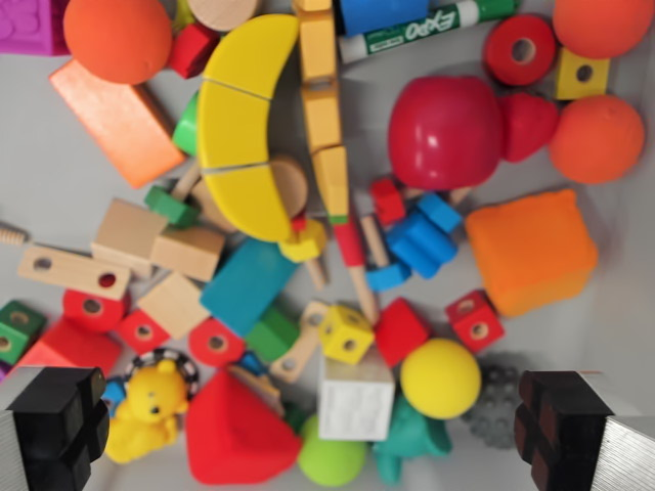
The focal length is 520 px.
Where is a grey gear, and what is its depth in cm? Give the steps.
Position in the image: (496, 394)
Edges: (486, 445), (497, 364)
Size in pixels = √((497 − 486)² + (445 − 364)²) = 82 px
True size ≈ 6.6 cm
Distance = focal length × true size / size in pixels = 520 × 6.6 / 82 = 41.9 cm
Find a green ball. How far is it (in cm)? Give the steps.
Position in the image: (332, 460)
Edges: (302, 441), (358, 473)
Size in pixels = √((358 − 302)² + (473 − 441)²) = 64 px
True size ≈ 5.4 cm
Distance = focal length × true size / size in pixels = 520 × 5.4 / 64 = 43.9 cm
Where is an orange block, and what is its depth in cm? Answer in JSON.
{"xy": [530, 251], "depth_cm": 38.1}
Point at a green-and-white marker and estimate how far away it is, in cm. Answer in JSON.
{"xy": [425, 26], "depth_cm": 34.6}
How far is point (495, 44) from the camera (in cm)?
35.5
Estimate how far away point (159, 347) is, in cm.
44.0
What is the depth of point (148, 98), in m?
0.361
